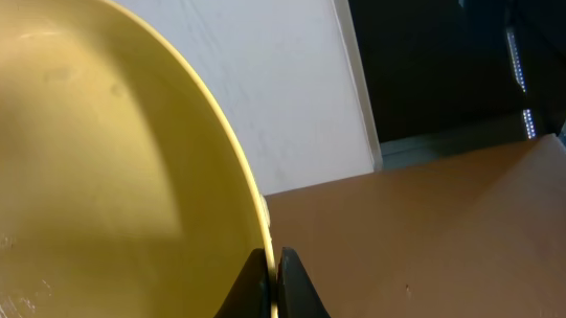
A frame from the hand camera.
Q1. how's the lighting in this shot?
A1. it's fairly dim, with the upper right corner almost black.

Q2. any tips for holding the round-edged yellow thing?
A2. grip it firmly by its thin rim and keep it steady so it doesn't slip or knock into anything.

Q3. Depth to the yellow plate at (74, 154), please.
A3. 0.135 m or so.

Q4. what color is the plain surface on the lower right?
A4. brown

